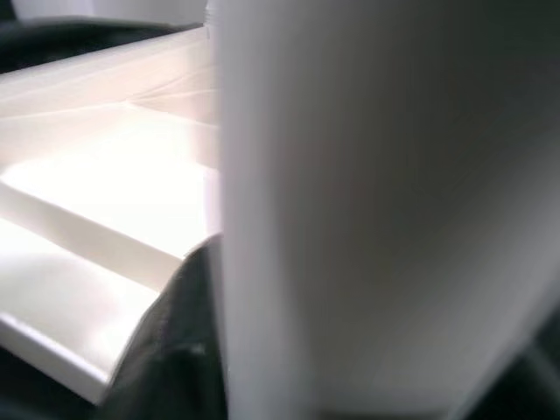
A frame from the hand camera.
**I need to know: is the point at (334, 234) over 10 cm from the camera?
A: No
B: Yes**
A

**Are the camera and the point at (468, 236) separated by more than 3 cm?
A: No
B: Yes**
B

**What depth does the camera see the point at (415, 248) at?
A: 5 cm
B: 9 cm**
A

